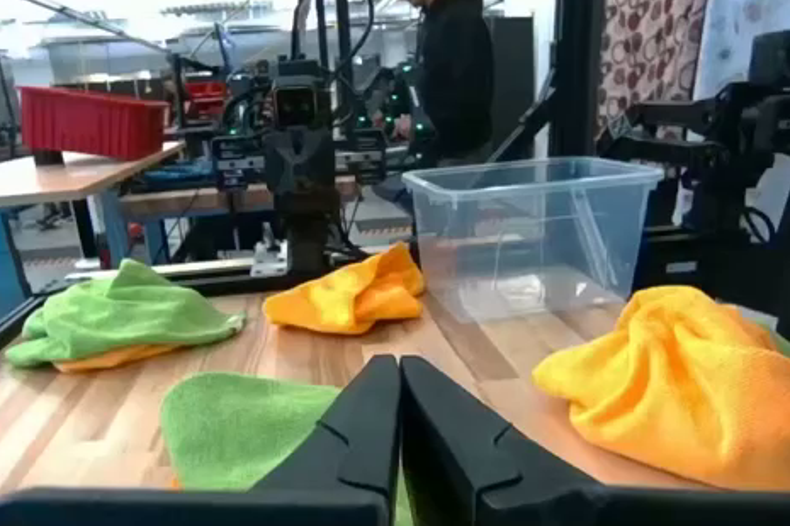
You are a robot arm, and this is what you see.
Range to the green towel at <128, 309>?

59 centimeters

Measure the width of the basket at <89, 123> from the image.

20 centimeters

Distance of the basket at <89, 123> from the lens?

191 centimeters

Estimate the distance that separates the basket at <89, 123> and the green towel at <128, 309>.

159 centimeters

